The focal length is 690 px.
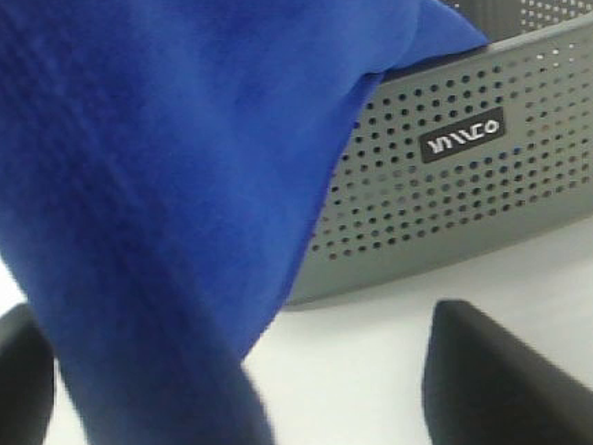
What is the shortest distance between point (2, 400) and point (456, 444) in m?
0.068

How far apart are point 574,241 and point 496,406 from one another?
13.85 inches

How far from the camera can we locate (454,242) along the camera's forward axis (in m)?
0.423

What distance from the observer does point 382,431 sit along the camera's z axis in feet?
1.144

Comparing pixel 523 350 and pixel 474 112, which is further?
pixel 474 112

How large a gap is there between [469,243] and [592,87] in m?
0.110

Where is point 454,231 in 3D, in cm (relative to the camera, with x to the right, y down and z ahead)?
(9.3, 0.5, 42.2)

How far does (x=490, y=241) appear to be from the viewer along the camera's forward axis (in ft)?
1.408

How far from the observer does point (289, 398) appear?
0.371 m

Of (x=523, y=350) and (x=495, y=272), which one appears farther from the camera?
(x=495, y=272)

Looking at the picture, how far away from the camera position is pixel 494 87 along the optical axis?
37.9cm

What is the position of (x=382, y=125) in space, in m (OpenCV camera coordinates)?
(0.045, -0.052, 0.370)

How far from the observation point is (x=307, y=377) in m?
0.379

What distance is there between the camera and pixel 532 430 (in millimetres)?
89

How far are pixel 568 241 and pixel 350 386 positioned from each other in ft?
0.523

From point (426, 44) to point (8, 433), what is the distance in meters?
0.300

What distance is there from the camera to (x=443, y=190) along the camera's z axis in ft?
1.328

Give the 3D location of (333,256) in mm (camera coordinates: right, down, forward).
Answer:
(22, 20, 412)

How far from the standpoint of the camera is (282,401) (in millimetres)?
370

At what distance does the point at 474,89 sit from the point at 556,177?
3.48 inches

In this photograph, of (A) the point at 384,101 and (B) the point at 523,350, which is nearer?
(B) the point at 523,350
